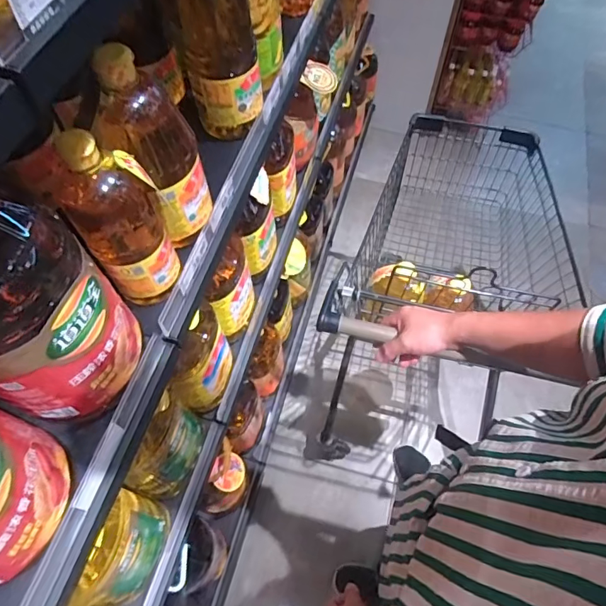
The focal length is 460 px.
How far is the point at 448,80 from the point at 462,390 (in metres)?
1.26

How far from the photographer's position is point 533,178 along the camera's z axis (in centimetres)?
106.5

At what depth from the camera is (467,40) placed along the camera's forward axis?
5.684 ft

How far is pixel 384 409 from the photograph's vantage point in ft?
4.80

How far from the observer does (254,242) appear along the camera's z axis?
96.7 centimetres

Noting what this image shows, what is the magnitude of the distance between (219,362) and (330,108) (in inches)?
34.97

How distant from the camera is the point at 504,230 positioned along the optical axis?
3.954 ft

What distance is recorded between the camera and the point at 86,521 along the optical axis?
497mm

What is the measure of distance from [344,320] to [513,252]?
672mm

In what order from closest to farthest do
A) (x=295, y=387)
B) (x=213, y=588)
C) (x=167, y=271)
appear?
(x=167, y=271)
(x=213, y=588)
(x=295, y=387)

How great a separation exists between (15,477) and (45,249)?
198 mm

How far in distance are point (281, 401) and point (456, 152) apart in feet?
2.76

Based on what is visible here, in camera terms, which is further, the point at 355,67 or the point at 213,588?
the point at 355,67

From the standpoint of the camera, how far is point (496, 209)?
4.181ft

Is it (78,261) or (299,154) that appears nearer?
(78,261)

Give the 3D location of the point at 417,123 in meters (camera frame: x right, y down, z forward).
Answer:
(0.294, -0.457, 1.153)

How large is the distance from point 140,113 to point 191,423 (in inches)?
21.85

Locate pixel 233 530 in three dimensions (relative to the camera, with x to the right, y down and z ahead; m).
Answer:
(-0.179, 0.591, 1.183)

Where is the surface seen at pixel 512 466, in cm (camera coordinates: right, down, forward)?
(17.3, 13.5, 36.7)

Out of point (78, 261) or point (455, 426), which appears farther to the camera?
point (455, 426)

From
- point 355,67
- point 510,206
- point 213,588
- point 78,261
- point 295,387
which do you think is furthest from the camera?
point 355,67

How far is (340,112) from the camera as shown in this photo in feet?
5.04

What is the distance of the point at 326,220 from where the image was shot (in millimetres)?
1536
